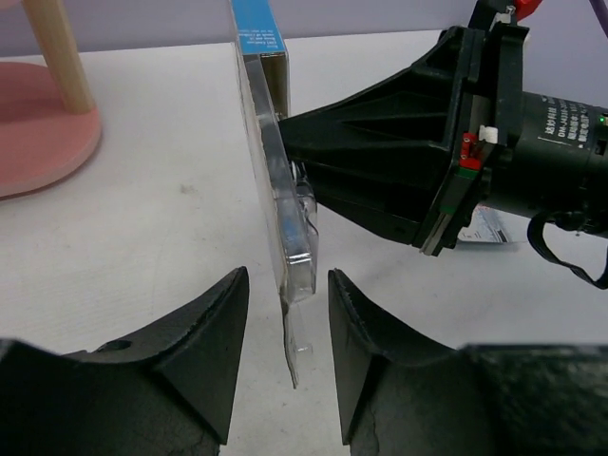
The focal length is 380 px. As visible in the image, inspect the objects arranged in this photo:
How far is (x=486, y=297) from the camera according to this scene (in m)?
0.436

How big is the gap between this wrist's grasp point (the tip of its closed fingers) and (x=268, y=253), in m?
0.256

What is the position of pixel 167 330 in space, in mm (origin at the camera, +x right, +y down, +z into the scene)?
(-31, 22, 85)

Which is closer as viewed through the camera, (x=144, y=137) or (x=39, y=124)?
(x=39, y=124)

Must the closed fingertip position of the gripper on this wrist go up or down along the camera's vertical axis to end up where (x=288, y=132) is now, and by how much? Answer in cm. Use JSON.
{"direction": "up", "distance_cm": 6.1}

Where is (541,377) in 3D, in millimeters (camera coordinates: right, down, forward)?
(21, 13, 32)

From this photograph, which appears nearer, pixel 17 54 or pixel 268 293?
pixel 268 293

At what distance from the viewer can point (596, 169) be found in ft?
0.504

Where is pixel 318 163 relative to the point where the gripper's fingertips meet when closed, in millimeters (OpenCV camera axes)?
(12, -47, 16)

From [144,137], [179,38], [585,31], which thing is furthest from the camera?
[585,31]

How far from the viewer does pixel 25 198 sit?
0.372 m

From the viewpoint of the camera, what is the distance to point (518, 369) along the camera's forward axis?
0.032 metres

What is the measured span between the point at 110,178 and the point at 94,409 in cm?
41.2

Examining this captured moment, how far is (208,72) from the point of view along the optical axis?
0.530 meters

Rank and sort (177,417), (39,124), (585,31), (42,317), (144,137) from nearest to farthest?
(177,417) → (42,317) → (39,124) → (144,137) → (585,31)

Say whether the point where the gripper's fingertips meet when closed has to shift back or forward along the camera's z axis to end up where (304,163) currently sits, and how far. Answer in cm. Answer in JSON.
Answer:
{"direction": "forward", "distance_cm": 2.0}

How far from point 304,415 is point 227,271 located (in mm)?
154

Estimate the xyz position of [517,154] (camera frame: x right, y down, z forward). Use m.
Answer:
(0.092, -0.033, 0.158)

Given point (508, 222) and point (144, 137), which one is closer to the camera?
point (144, 137)

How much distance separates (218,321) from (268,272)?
295 mm

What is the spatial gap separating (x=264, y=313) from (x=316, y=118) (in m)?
0.240

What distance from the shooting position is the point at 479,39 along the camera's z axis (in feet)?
0.597

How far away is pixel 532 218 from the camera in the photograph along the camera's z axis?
179 millimetres

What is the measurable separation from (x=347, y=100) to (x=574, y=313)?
0.448m

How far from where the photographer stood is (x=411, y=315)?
0.402 meters

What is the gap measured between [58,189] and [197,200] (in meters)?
0.141

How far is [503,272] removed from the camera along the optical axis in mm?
462
